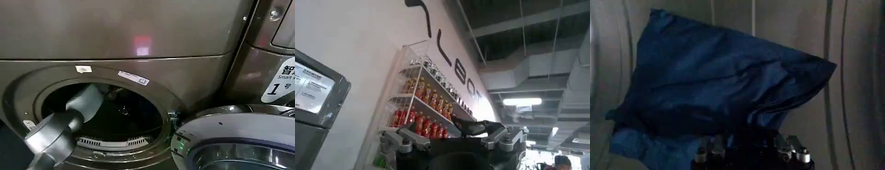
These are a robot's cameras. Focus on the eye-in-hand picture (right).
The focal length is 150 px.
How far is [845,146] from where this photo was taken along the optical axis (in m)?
0.248

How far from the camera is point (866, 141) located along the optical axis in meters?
0.244

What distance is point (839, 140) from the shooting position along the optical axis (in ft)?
0.820

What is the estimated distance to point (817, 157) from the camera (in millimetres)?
250
